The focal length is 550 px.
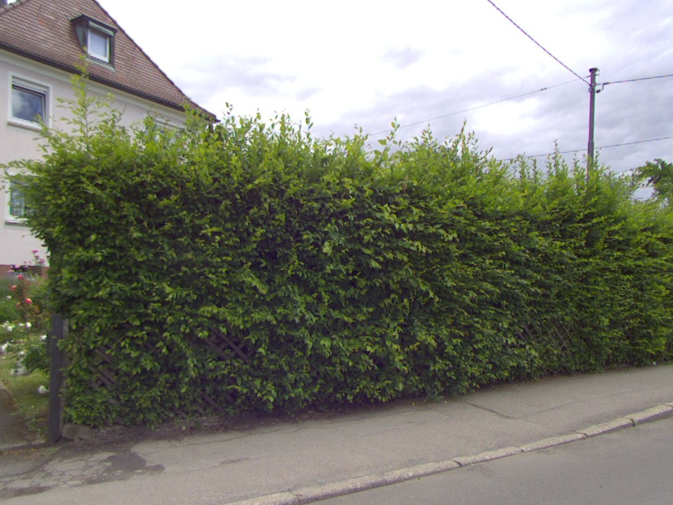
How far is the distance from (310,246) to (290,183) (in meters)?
0.72

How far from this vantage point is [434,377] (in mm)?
7316

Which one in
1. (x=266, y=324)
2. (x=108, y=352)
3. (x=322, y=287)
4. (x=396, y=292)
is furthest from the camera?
(x=396, y=292)

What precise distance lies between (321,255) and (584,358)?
544cm

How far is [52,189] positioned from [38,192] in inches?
6.9

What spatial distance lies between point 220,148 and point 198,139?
271mm

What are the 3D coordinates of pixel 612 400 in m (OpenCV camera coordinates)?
(3.40, 1.78, 7.03)

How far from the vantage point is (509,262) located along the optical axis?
808 cm

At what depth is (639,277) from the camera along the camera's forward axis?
1004 cm

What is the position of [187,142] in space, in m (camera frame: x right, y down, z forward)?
(-1.64, -1.16, 6.04)

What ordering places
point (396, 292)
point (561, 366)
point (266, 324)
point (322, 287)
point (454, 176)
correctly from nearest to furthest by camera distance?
point (266, 324) → point (322, 287) → point (396, 292) → point (454, 176) → point (561, 366)

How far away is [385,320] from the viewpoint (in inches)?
262

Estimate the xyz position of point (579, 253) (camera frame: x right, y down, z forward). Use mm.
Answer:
(3764, 35, 8923)

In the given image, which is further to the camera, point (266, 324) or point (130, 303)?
point (266, 324)

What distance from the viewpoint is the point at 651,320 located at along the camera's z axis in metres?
10.3

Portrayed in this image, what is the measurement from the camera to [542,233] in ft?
27.8

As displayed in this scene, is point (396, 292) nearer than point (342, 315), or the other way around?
point (342, 315)

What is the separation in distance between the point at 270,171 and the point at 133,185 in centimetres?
154

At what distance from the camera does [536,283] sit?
8.44m

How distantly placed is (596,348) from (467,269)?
3.39 m

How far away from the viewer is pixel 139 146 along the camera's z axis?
5.24m

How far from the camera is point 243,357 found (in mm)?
5824

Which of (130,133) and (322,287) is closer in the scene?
(130,133)
